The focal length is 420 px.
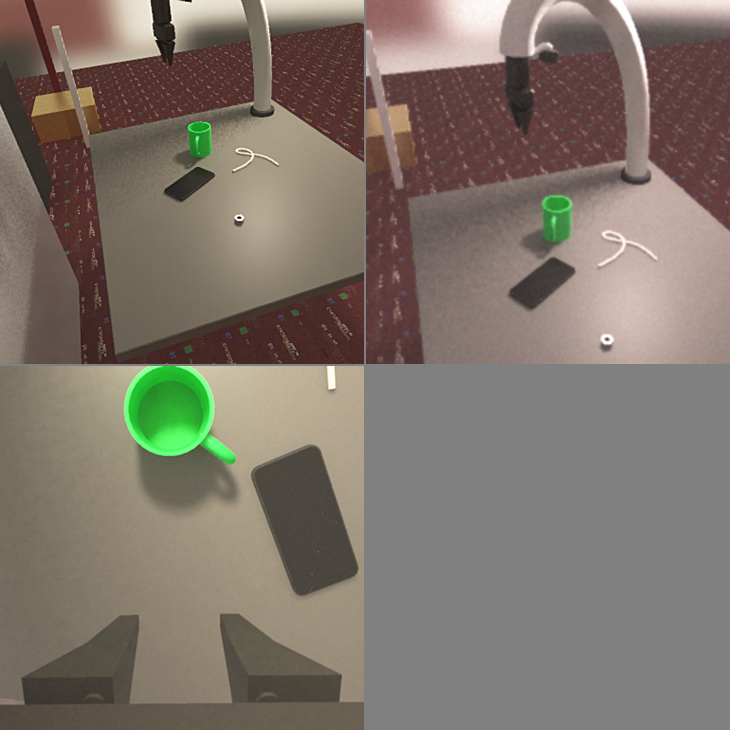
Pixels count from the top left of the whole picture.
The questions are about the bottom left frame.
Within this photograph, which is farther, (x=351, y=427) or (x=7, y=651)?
(x=7, y=651)

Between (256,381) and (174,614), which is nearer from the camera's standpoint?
(256,381)

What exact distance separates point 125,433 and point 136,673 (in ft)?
0.877

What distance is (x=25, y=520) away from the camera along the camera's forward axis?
17.00 inches

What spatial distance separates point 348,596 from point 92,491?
29.7cm

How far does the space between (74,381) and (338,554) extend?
12.45 inches

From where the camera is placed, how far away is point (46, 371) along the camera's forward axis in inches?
15.58

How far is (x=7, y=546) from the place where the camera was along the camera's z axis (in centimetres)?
43.8

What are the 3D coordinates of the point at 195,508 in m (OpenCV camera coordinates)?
(0.014, -0.040, 0.432)

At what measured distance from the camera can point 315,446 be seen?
16.18 inches

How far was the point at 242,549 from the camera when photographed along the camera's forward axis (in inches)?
17.47

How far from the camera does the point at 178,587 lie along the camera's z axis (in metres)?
0.453

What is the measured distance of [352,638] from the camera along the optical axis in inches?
18.57

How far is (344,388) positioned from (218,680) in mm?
336

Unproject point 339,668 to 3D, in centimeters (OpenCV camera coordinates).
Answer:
(17.9, 13.7, 48.1)

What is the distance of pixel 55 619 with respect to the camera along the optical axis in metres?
0.460
